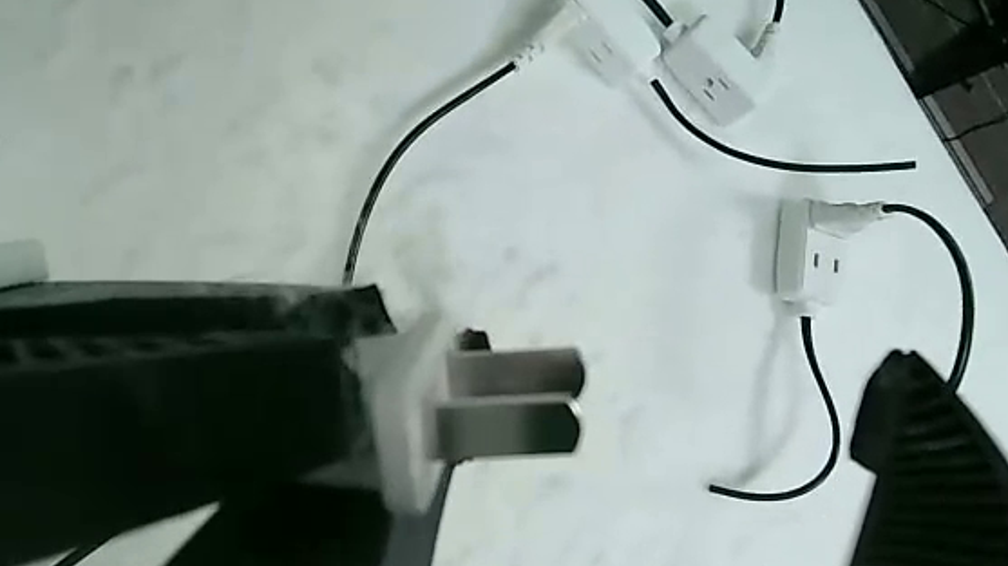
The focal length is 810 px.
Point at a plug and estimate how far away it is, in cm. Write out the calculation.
Position in the image: (710, 60)
Opposite edges: (674, 27), (753, 106)
Size in the image = sqrt((753 - 674)**2 + (106 - 27)**2) = 112 px
Real size ~ 5.4 cm
Depth = focal length * real size / size in the image = 810 * 5.4 / 112 = 39.1 cm
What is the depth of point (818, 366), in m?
0.399
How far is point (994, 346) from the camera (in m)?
0.452
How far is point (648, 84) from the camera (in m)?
0.401
